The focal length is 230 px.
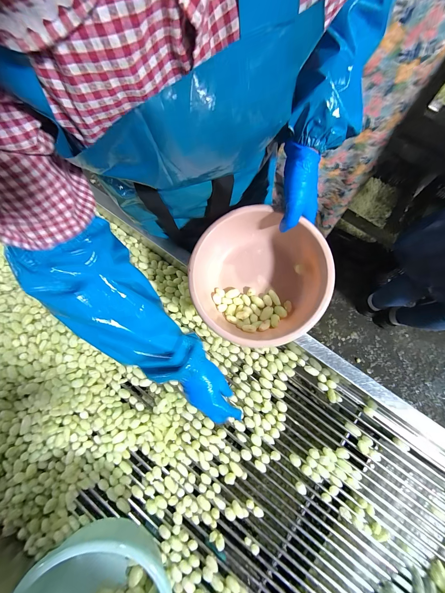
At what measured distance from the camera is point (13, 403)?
52.7cm

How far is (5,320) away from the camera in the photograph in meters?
0.55

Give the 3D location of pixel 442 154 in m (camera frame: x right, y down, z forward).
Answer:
(0.592, -0.383, 0.615)

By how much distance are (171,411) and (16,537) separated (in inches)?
15.28

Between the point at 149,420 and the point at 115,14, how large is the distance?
23.07 inches

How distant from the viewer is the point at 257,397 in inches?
20.32

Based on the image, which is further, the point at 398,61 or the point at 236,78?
the point at 398,61

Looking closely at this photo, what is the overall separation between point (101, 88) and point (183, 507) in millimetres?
654

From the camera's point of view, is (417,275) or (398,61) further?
(417,275)

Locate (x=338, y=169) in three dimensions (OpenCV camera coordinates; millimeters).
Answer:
(311, -340, 612)

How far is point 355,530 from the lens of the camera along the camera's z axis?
458mm

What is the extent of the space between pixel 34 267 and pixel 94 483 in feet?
1.65

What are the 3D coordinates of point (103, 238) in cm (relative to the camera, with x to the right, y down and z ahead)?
(-15.8, -7.8, 30.5)

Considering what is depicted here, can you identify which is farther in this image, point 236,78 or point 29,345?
point 29,345

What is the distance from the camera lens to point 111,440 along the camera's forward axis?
1.643ft

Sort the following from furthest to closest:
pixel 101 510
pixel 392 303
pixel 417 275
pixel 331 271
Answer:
pixel 392 303 > pixel 417 275 > pixel 101 510 > pixel 331 271

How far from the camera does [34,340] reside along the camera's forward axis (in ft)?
1.77

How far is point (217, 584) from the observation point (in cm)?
43.8

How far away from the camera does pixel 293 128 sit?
12.80 inches

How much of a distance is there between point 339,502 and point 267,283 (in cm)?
47.3

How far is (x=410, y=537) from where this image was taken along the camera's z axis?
0.45 metres

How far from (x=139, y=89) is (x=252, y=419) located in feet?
1.82

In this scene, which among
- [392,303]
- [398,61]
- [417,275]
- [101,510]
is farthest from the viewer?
[392,303]
